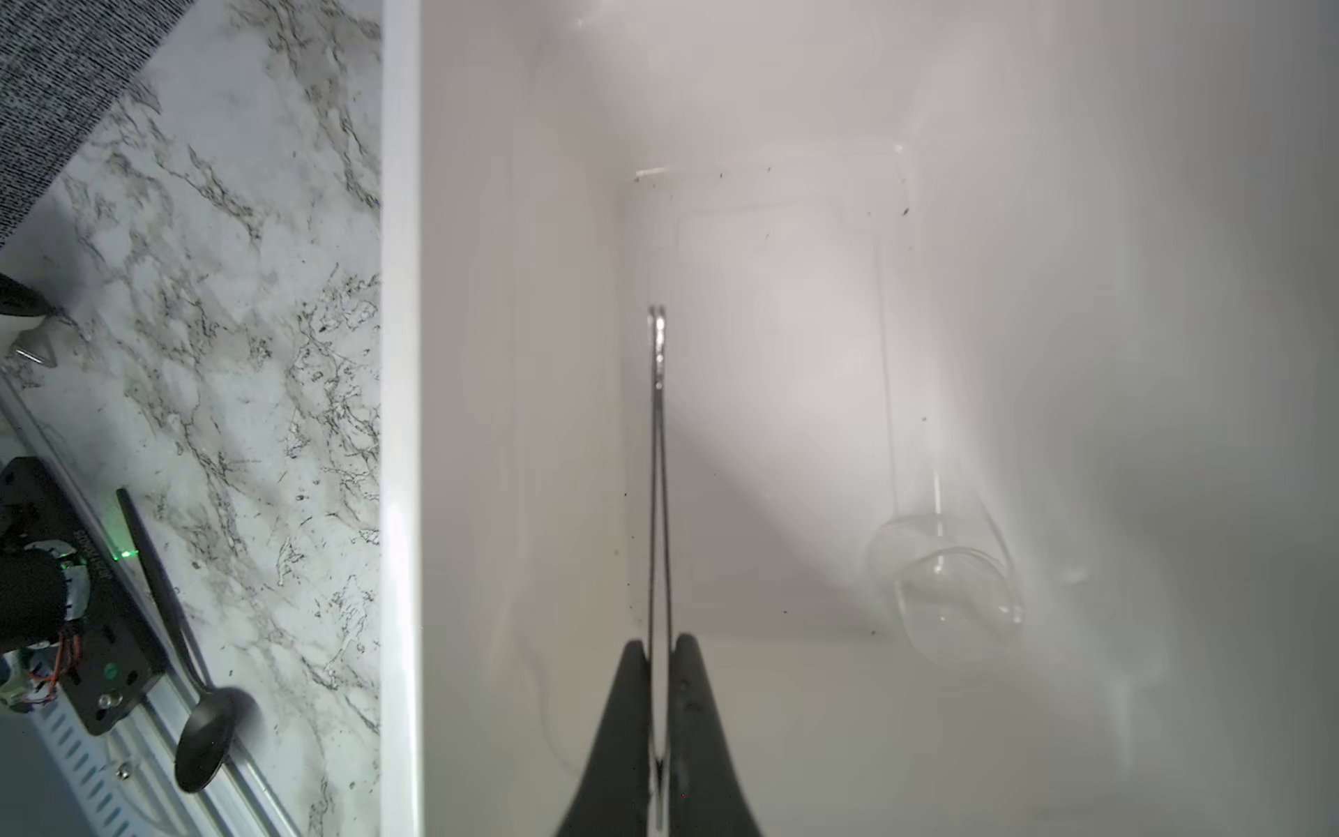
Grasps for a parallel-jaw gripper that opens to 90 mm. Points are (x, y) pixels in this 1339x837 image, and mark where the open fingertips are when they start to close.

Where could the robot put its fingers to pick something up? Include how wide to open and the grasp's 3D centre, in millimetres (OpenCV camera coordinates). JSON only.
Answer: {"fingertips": [[174, 708], [259, 778]], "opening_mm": 81, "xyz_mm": [-294, 217, 317]}

